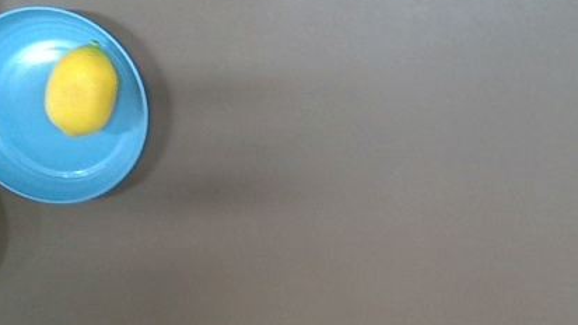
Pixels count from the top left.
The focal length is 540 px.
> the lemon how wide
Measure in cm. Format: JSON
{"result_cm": 6.3}
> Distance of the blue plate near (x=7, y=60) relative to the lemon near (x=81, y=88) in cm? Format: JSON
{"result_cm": 11.5}
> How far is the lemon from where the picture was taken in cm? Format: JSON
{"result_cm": 49.8}
